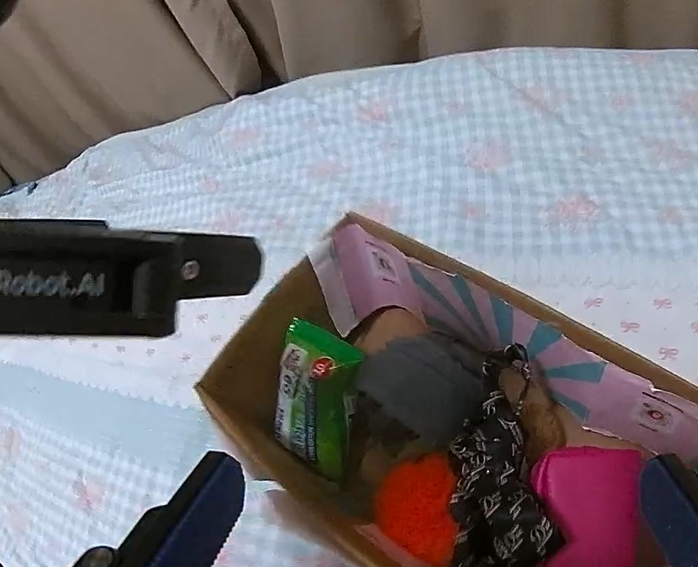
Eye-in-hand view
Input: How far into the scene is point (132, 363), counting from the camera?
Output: roughly 49.7 cm
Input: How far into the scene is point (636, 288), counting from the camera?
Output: roughly 33.3 cm
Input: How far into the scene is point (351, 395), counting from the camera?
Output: roughly 31.1 cm
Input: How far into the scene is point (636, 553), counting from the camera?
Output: roughly 18.5 cm
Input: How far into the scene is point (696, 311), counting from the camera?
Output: roughly 29.9 cm
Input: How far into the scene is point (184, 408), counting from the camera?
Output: roughly 43.2 cm
